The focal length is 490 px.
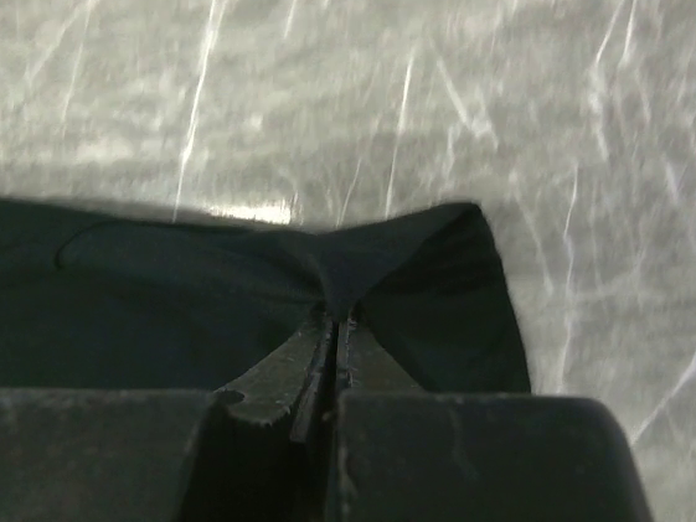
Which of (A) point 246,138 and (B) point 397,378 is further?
(A) point 246,138

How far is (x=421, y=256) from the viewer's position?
251 mm

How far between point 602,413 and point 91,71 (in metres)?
0.313

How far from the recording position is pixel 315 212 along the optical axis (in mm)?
264

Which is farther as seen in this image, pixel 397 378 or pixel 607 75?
pixel 607 75

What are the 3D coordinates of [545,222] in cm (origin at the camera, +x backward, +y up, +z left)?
(-25.0, 2.0, -10.2)

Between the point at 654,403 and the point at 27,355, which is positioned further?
the point at 27,355

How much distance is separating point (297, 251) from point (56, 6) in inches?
7.76

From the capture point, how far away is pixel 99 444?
0.106ft

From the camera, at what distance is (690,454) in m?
0.252

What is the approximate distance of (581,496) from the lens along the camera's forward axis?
0.029 m

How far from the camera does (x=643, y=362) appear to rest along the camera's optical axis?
0.820 feet

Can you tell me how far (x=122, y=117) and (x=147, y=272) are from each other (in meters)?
0.089

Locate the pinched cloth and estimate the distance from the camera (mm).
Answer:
(199, 299), 271 mm

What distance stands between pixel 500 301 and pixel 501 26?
14.2cm

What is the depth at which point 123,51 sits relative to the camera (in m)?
0.270

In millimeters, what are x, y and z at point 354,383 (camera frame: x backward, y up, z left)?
(-82, -20, -1)

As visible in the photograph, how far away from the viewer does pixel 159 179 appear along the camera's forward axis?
0.274m
